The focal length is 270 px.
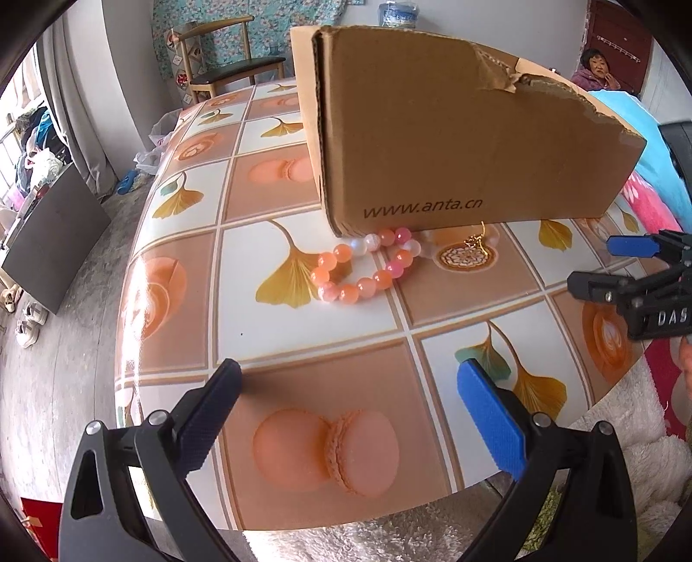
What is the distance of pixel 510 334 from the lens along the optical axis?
4.45 inches

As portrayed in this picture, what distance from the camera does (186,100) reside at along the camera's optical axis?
3.350 feet

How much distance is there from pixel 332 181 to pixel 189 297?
0.094 metres

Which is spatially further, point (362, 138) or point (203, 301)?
point (203, 301)

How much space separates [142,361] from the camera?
0.104m

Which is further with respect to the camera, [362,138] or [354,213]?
[354,213]

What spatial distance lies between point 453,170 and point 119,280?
99.4 cm

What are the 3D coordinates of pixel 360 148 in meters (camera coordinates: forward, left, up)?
(0.094, -0.006, 0.056)

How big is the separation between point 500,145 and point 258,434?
16.7 cm

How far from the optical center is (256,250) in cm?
14.1

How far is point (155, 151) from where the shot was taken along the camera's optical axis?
89.6cm

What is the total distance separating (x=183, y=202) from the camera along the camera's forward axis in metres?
0.167

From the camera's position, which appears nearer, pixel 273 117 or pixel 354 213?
pixel 354 213

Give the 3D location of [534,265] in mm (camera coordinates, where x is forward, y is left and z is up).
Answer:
(136, -118, 15)

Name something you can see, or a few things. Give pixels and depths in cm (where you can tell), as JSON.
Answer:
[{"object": "pink-and-orange beaded bracelet", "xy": [363, 268]}, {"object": "patterned tablecloth", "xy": [302, 359], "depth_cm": 10.9}, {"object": "torn brown cardboard box", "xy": [454, 129], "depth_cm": 9.0}]

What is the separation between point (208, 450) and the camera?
0.224 feet

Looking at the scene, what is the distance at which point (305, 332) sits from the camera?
116 mm

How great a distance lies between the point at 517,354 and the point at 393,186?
100mm
